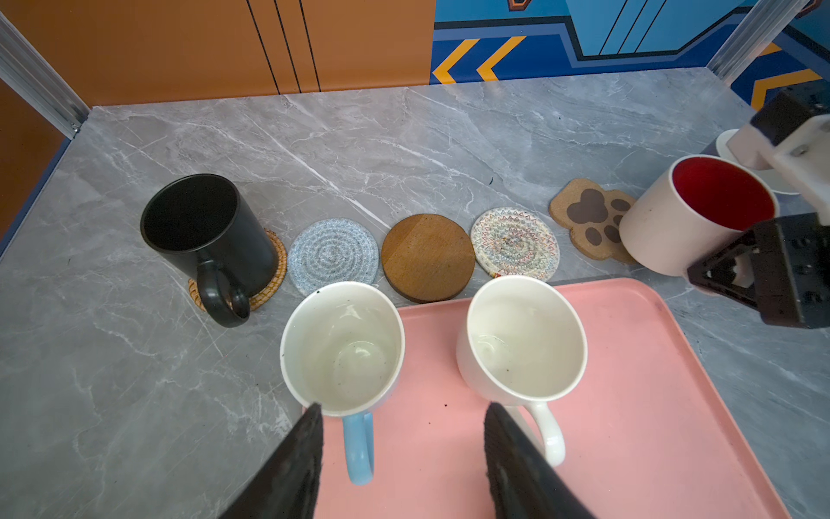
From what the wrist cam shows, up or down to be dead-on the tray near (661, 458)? down
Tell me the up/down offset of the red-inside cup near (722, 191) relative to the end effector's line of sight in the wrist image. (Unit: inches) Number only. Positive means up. +0.4
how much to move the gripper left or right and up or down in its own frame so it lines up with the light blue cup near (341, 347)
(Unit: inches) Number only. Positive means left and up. (+2.3, -4.6)
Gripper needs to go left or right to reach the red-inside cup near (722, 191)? right
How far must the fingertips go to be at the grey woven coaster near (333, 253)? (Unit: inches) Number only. 10.5
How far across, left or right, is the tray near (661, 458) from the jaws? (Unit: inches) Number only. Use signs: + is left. -8.9
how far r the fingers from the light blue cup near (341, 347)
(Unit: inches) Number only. 8.1
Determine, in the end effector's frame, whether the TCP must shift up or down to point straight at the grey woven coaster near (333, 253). down
